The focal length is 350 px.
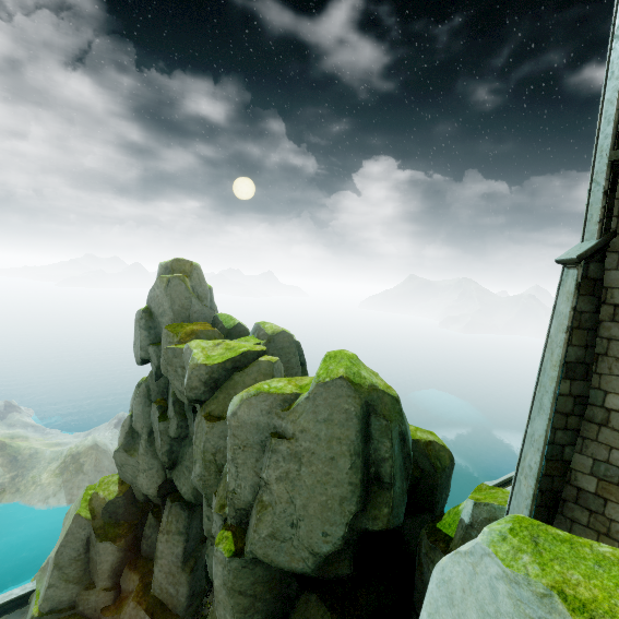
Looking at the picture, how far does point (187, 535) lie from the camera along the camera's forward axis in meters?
19.4

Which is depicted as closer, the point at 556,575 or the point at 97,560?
the point at 556,575

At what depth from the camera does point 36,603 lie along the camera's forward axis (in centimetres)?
1980

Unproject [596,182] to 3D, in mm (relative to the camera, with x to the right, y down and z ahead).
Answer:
(6068, -2667, 7160)

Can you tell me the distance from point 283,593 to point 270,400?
5.41 metres

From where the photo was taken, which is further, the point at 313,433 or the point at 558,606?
the point at 313,433

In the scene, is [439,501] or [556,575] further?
[439,501]

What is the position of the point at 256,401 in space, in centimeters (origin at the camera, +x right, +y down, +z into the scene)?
(-149, 259, 987)

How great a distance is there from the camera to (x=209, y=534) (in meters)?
13.2

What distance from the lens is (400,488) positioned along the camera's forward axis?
943 cm

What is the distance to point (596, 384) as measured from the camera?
23.1 ft

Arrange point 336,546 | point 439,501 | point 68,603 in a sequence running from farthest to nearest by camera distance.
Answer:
point 68,603
point 439,501
point 336,546

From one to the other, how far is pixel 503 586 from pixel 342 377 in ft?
19.1

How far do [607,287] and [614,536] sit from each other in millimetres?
4955

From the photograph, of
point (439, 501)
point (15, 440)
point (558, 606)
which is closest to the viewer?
point (558, 606)

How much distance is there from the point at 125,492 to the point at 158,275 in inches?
529

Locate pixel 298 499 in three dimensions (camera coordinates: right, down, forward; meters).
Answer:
(-0.27, 4.91, 8.96)

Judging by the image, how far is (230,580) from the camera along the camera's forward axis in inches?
365

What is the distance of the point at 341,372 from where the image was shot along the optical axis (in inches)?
361

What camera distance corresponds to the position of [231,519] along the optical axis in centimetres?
1008

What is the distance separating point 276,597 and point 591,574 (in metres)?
9.15

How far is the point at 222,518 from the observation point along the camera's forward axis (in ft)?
33.6

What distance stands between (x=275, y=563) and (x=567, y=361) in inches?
339
